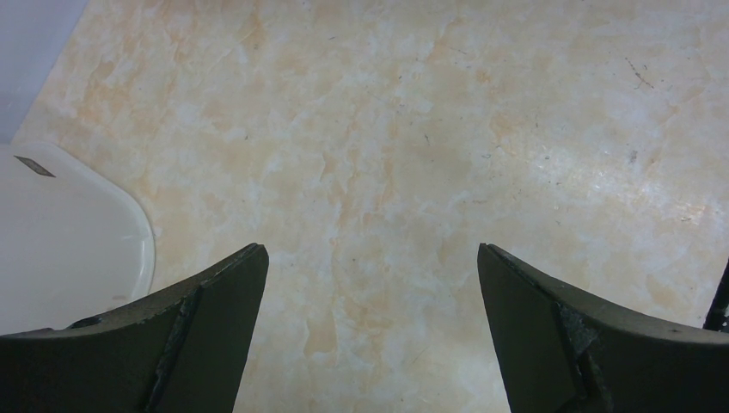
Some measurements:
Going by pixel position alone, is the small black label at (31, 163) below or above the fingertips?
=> Above
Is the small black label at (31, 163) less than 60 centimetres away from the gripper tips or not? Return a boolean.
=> True
